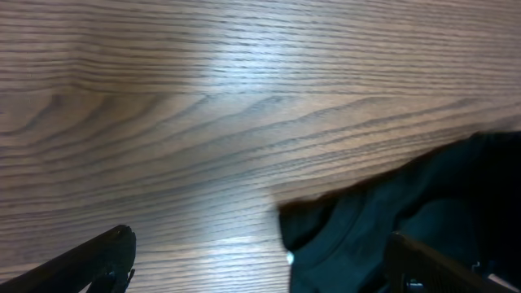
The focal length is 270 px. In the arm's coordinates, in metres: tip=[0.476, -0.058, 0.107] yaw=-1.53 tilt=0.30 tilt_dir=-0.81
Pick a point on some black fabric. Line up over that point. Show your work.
Black fabric: pixel (445, 200)
Where the gripper would land: (226, 153)
Error right in the picture ≈ 0.222 m
Error up in the picture ≈ -0.062 m
Picture right, in the arm's axes = (cos(yaw), sin(yaw)) = (cos(-1.53), sin(-1.53)) = (0.041, -0.999)
Picture up, in the arm's axes = (-sin(yaw), cos(yaw)) = (0.999, 0.041)
Move = error right × picture right + error up × picture up = 0.222 × (0.041, -0.999) + (-0.062) × (0.999, 0.041) = (-0.053, -0.224) m
Goal = tip + move = (0.476, -0.058) + (-0.053, -0.224) = (0.423, -0.282) m
Length of the move = √((-0.053)² + (-0.224)²) = 0.230 m
Lined up already (within 0.02 m)? 0.230 ≥ 0.02, so no
